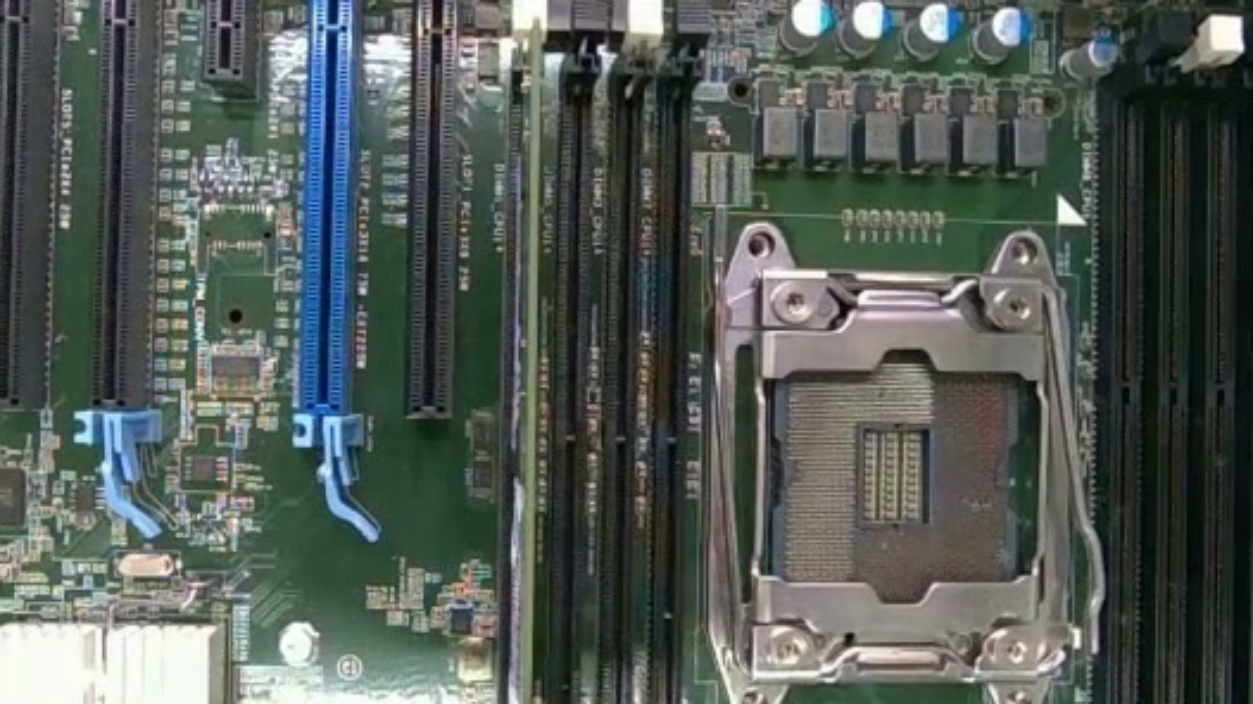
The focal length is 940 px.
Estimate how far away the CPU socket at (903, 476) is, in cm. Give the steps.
Physical size ≈ 8.3 cm
Edge pixels: (903, 274), (903, 681)
Apparent size = 681 − 274 = 407 px
Depth = focal length × physical size / apparent size = 940 × 8.3 / 407 = 19.2 cm
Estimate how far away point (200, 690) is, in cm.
18.0
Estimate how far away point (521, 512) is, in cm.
18.7
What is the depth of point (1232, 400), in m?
0.195
